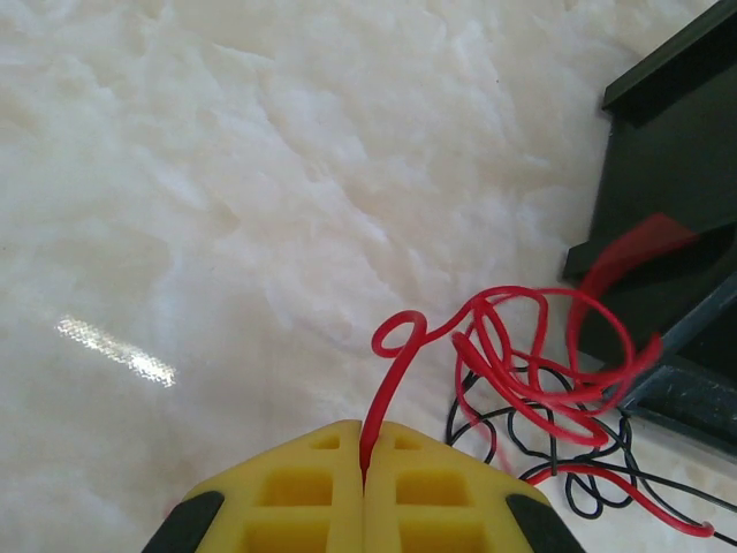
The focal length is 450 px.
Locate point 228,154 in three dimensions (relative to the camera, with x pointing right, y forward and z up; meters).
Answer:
(-0.047, 0.162, 0.045)

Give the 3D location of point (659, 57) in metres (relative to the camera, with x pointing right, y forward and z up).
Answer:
(0.125, 0.187, 0.093)

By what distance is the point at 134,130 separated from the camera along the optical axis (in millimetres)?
155

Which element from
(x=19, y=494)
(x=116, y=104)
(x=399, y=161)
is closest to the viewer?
(x=19, y=494)

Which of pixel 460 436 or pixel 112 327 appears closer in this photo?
pixel 112 327

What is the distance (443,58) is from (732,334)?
5.96 inches

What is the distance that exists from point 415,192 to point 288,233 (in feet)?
0.176

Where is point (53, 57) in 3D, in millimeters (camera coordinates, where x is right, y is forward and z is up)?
(-105, 152, 76)

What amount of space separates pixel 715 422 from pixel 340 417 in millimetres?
128

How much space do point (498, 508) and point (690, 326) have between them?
0.101m

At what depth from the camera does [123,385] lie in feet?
0.449

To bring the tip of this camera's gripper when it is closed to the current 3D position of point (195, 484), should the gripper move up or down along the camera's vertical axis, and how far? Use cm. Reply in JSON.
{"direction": "down", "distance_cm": 2.8}

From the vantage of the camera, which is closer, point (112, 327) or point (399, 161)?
point (112, 327)

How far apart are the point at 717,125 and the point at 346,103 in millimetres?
130

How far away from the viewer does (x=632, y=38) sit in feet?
0.776

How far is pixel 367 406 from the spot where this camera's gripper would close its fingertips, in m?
0.063

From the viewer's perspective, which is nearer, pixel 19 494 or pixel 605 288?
pixel 19 494

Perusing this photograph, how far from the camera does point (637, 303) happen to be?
151 millimetres

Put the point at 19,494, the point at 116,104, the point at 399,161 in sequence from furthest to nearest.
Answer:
the point at 399,161 > the point at 116,104 > the point at 19,494

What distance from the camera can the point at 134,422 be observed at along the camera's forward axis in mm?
136

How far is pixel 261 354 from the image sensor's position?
150mm

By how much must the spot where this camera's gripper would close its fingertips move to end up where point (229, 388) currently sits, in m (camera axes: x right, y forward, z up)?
(-0.043, 0.051, -0.001)

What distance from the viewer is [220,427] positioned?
0.142 meters

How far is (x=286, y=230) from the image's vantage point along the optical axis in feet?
0.531

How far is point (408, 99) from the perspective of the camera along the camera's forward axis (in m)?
0.188

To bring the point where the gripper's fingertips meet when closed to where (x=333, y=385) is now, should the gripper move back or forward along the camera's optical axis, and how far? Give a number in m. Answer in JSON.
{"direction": "forward", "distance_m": 0.061}
